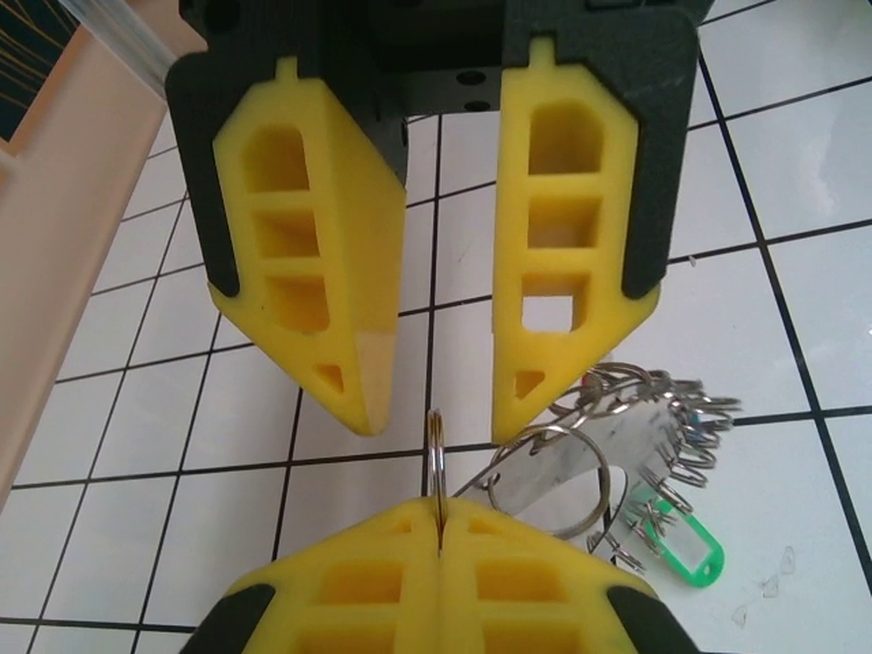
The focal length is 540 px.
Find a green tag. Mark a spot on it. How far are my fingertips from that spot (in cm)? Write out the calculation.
Where the fingertips would meet: pixel (441, 526), depth ≈ 9.4 cm
Green tag: pixel (691, 552), depth ≈ 24.3 cm
Ahead = object depth - fingertip depth = 24.3 - 9.4 = 14.9 cm
Right of the fingertips ≈ 11.6 cm
Down from the fingertips ≈ 6.7 cm
Total distance = √(ahead² + right² + down²) = √(14.9² + 11.6² + 6.7²) = 20.0 cm
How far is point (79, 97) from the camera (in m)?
0.638
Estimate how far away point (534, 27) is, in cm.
7.4
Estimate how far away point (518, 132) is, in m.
0.078
